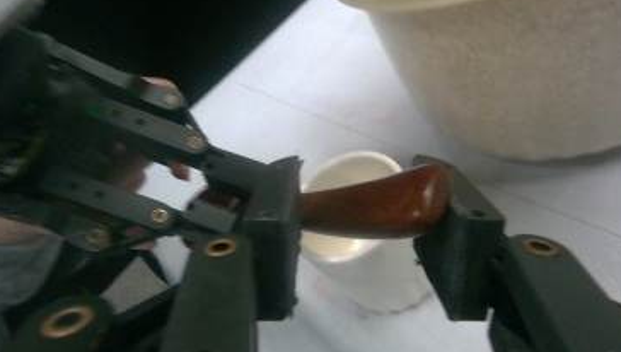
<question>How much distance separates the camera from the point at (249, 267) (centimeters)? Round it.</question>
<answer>7</answer>
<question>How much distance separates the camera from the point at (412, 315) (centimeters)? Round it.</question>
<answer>20</answer>
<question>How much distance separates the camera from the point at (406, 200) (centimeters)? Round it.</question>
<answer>8</answer>
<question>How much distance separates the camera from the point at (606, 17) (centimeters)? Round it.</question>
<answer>12</answer>
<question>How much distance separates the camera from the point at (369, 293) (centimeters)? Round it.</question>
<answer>18</answer>
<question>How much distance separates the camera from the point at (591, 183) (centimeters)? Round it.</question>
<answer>19</answer>
